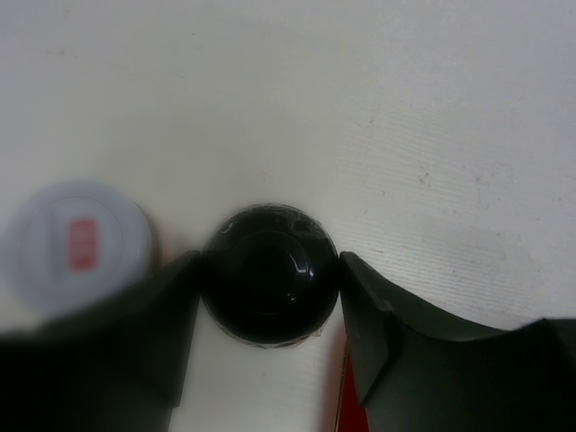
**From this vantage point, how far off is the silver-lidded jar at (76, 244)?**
around 0.152 metres

